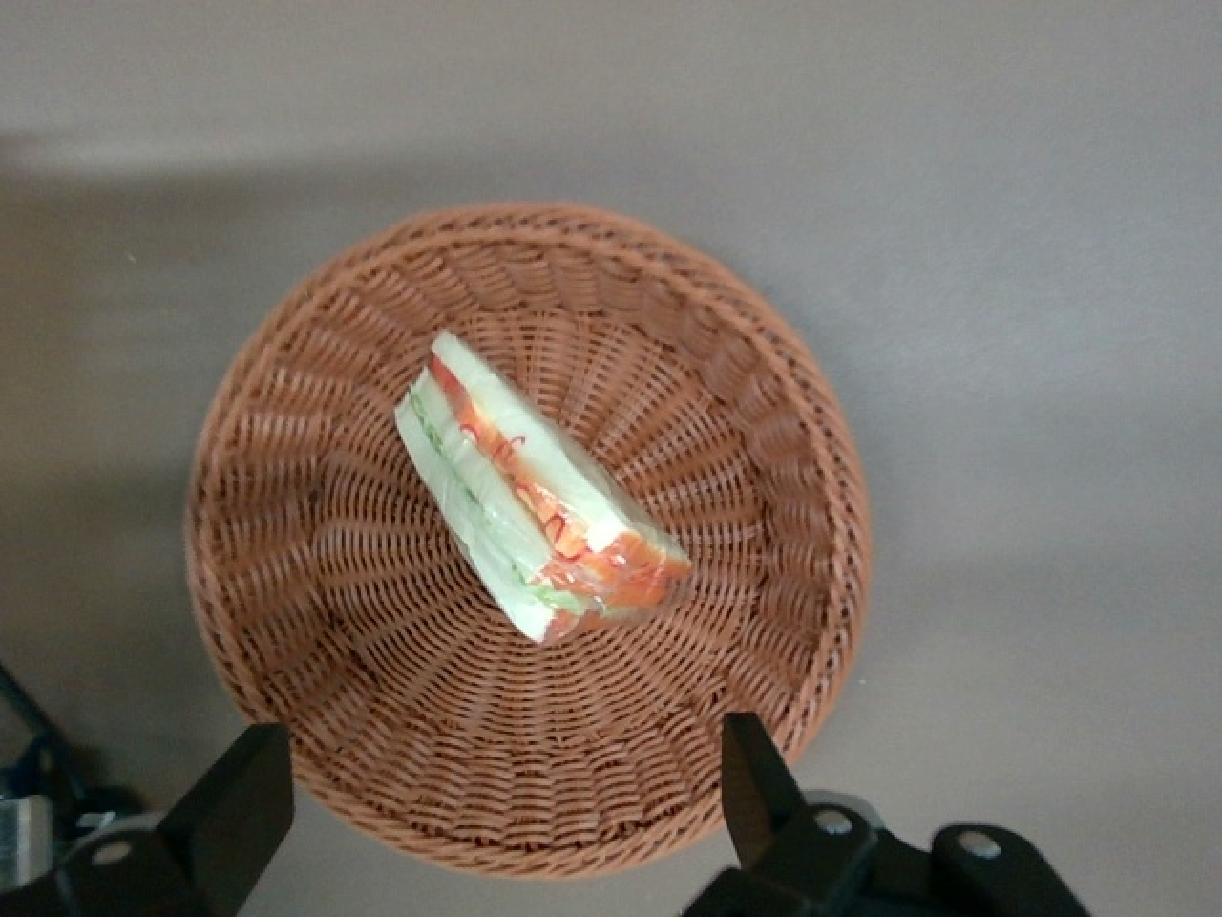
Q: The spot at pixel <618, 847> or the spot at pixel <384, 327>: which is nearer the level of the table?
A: The spot at pixel <384, 327>.
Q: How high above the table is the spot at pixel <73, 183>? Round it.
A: Roughly 0.00 m.
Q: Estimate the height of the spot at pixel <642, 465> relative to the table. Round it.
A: Roughly 0.02 m.
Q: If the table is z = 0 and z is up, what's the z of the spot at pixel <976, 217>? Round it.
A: Roughly 0.00 m.
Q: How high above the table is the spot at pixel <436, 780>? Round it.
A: Roughly 0.03 m.
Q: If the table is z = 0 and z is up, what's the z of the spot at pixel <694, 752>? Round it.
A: Roughly 0.04 m.
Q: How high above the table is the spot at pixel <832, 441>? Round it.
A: Roughly 0.06 m.
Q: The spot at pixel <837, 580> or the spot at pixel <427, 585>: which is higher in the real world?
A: The spot at pixel <837, 580>.
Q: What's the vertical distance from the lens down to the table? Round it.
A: Roughly 0.36 m.
